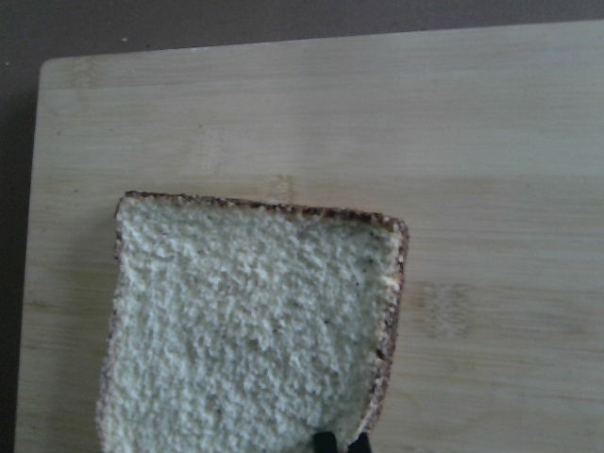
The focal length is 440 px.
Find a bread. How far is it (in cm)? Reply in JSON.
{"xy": [252, 335], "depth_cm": 13.5}
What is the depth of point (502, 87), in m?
0.16
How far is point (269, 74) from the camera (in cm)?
17.9
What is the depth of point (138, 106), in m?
0.19
